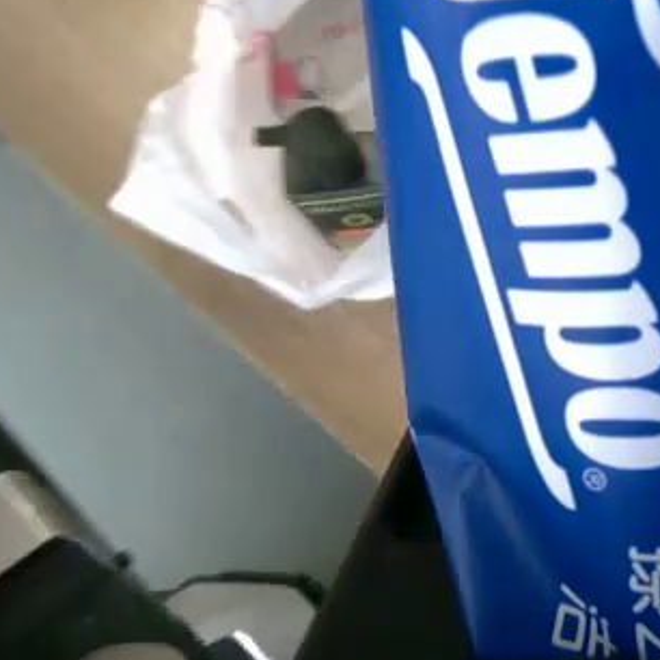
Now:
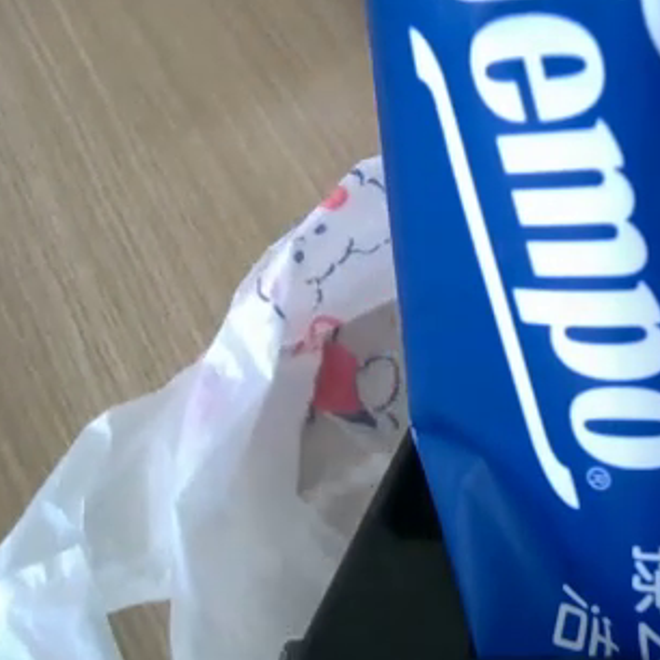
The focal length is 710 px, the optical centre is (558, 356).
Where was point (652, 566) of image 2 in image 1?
moved
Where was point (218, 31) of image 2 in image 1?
out of view
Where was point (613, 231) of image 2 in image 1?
moved
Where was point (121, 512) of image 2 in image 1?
[241, 146]
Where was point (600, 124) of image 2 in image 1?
moved
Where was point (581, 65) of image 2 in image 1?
moved
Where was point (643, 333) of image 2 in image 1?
moved
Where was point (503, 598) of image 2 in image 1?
on the gripper
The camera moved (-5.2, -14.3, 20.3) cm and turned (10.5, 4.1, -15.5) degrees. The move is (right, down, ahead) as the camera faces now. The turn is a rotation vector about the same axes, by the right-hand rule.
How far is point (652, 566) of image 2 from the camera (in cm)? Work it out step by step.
Same point in image 1: it moved, so can't triangulate
Depth by eye ≈ 6.2 cm
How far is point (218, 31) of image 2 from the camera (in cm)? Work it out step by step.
Same point in image 1: out of view, so can't triangulate
Depth by eye ≈ 36.3 cm
